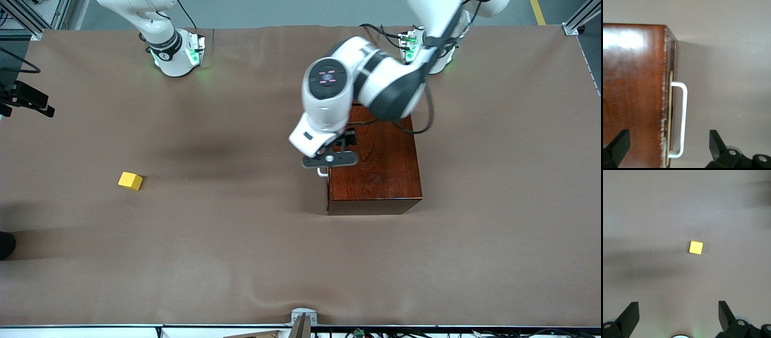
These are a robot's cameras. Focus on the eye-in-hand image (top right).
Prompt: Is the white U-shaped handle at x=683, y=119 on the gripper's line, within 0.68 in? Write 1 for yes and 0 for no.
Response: 0

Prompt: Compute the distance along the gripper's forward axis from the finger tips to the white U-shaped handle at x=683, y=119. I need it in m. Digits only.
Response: 0.118

